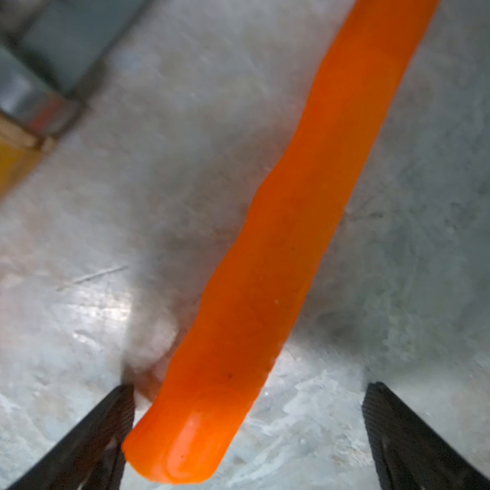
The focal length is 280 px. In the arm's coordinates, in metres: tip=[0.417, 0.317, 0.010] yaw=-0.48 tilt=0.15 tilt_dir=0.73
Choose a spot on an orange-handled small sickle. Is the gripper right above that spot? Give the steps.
Orange-handled small sickle: at (175, 446)
Going straight down, the gripper lands at: (246, 398)
Error right in the image ≈ -0.020 m
Error up in the image ≈ 0.005 m, after correcting for the viewing angle (in raw pixels, the point is below the landing spot)
Image right, in the arm's axes = (cos(yaw), sin(yaw)) = (cos(-0.48), sin(-0.48)) = (0.887, -0.462)
Image up, in the arm's axes = (-sin(yaw), cos(yaw)) = (0.462, 0.887)
Move = error right × image right + error up × image up = -0.020 × (0.887, -0.462) + 0.005 × (0.462, 0.887) = (-0.015, 0.014) m
New position = tip + move = (0.417, 0.317) + (-0.015, 0.014) = (0.402, 0.331) m
Length of the move = √((-0.015)² + 0.014²) = 0.021 m
Lined up (within 0.02 m)? 0.021 ≥ 0.02, so no
